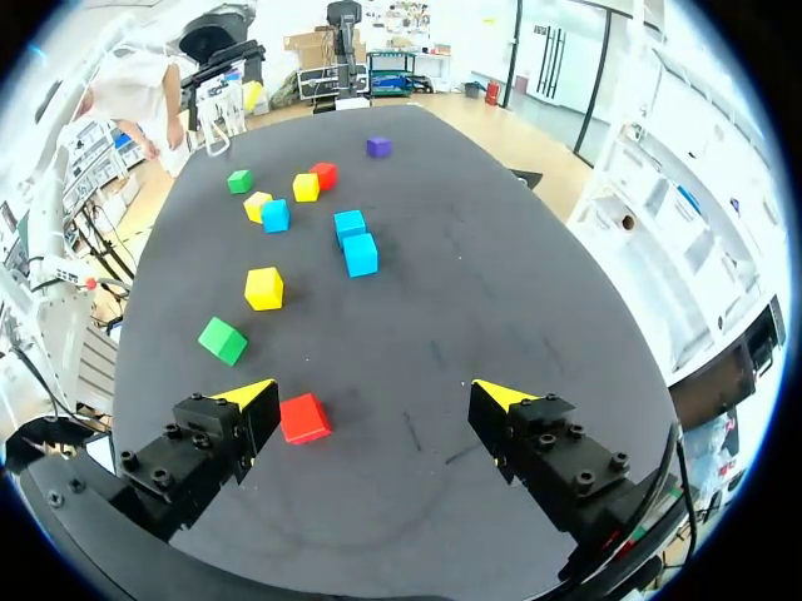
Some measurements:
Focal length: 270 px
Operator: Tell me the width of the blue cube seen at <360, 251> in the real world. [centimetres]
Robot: 3.2 cm
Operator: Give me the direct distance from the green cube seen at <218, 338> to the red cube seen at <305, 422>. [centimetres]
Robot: 10.8 cm
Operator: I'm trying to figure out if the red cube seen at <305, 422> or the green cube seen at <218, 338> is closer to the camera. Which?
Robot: the red cube
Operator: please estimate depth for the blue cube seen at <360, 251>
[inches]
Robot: 10.1 in
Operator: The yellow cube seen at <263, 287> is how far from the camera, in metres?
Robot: 0.231 m
